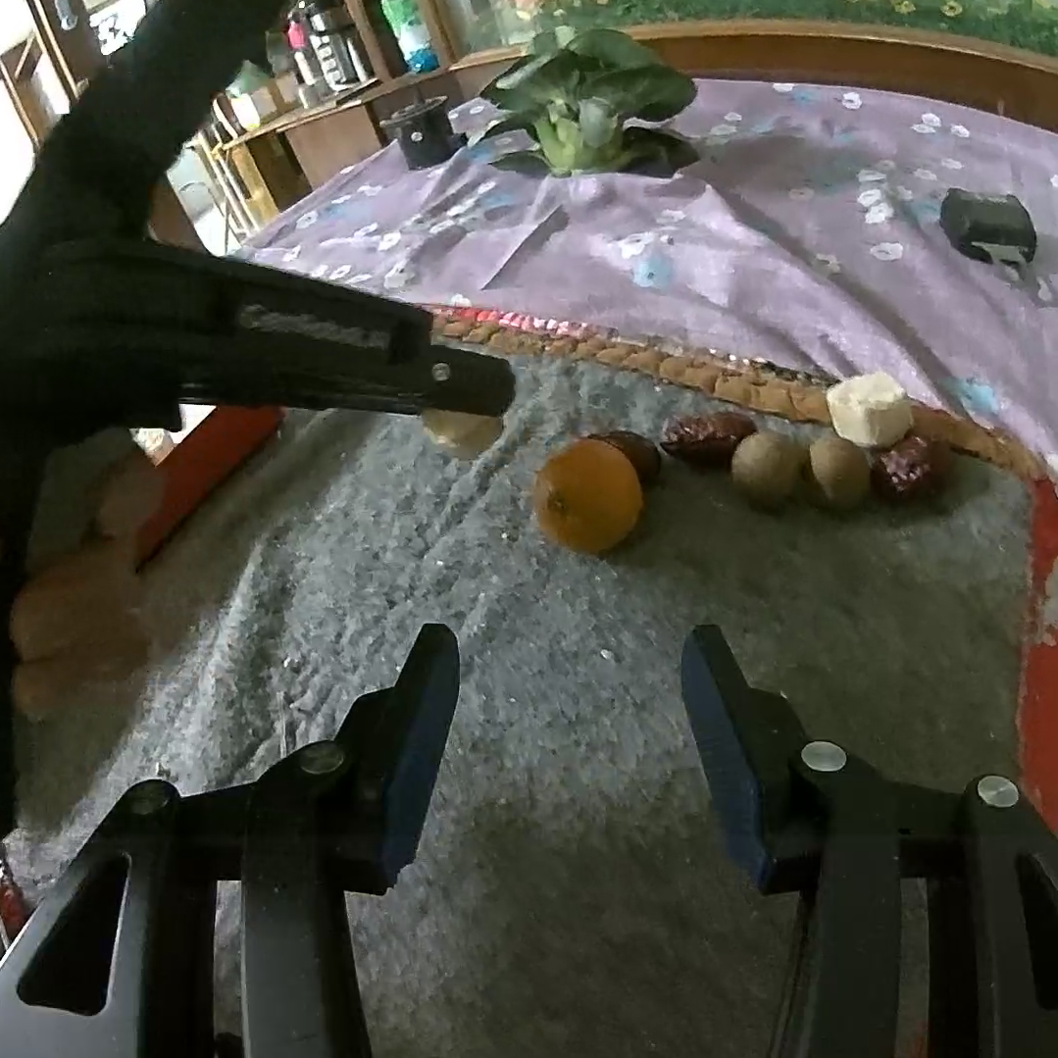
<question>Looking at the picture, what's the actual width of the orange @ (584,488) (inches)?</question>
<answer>About 1.3 inches</answer>
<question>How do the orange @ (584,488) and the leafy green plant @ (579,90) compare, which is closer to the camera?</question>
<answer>The orange</answer>
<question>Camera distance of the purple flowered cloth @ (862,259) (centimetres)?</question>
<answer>About 26.9 centimetres</answer>
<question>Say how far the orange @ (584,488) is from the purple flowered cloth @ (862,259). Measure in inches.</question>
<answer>About 8.3 inches</answer>
